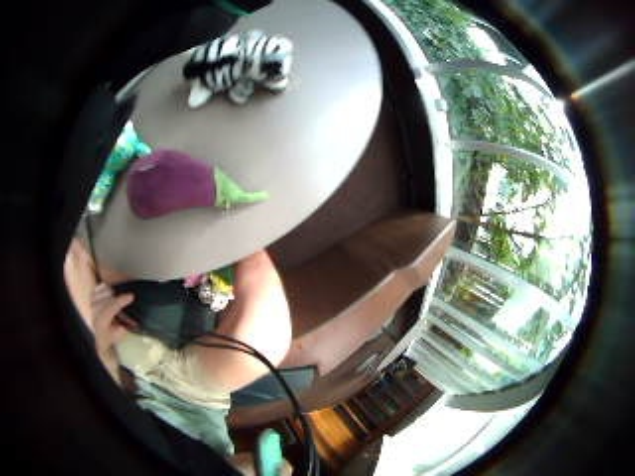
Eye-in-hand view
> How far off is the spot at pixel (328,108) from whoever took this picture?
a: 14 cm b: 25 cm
b
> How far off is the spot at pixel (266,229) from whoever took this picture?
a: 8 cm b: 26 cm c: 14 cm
b
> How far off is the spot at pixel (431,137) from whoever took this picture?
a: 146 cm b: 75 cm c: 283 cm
b
